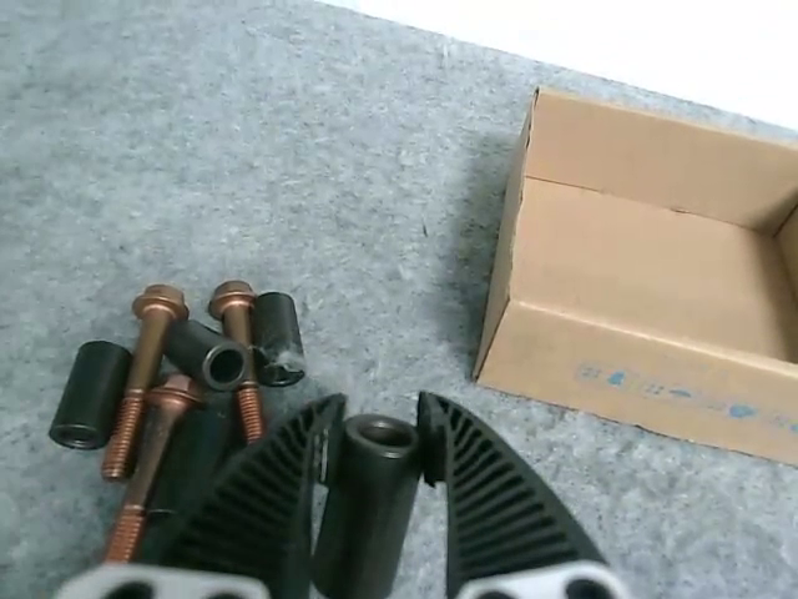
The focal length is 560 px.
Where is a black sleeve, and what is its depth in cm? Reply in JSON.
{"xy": [370, 492], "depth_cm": 11.8}
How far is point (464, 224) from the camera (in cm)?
29.4
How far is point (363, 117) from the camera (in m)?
0.35
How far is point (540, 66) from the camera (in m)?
0.42
